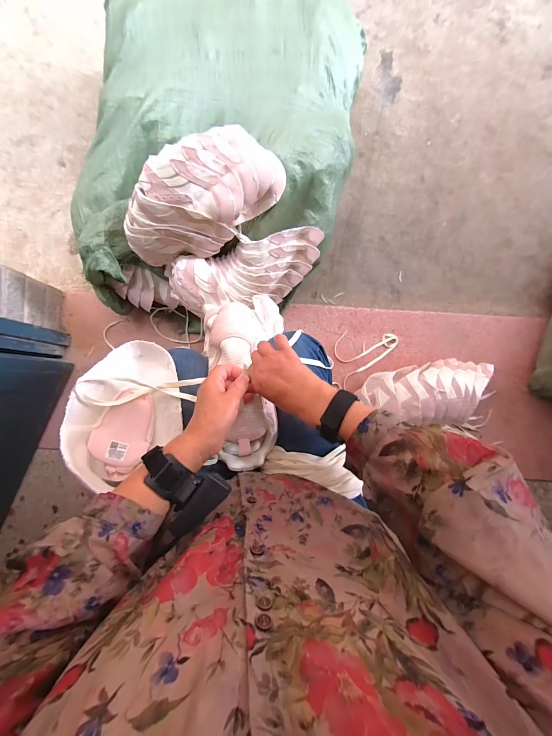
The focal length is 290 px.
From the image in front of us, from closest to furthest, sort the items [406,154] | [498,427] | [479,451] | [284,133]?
[479,451] < [284,133] < [498,427] < [406,154]

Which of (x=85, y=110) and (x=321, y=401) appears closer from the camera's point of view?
(x=321, y=401)

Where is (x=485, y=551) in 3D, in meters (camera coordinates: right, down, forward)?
(0.156, 0.137, 0.214)

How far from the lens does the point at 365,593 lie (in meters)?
0.226

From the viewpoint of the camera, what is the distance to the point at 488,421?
899mm

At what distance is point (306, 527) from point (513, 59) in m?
1.733

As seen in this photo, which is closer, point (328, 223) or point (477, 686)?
point (477, 686)

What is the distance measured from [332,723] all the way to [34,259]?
1.306m

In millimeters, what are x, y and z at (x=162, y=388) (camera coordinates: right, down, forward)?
(-164, 30, 416)

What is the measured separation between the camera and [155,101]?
0.694 m

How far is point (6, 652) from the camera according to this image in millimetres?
199

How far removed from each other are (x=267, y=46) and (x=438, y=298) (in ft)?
2.697

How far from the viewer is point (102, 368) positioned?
40.6 centimetres

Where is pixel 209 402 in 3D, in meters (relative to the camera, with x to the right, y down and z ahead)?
(-0.078, 0.040, 0.338)

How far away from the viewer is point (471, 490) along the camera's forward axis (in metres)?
0.239

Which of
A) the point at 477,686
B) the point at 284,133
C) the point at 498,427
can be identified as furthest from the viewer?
the point at 498,427

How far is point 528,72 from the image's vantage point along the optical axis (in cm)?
105.3

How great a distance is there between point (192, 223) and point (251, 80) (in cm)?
39.3

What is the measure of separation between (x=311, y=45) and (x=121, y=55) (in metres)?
0.466

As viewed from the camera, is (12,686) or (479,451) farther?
(479,451)

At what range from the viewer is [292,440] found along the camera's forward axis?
449 millimetres

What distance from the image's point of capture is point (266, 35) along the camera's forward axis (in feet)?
2.231

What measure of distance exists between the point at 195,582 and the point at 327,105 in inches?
37.79
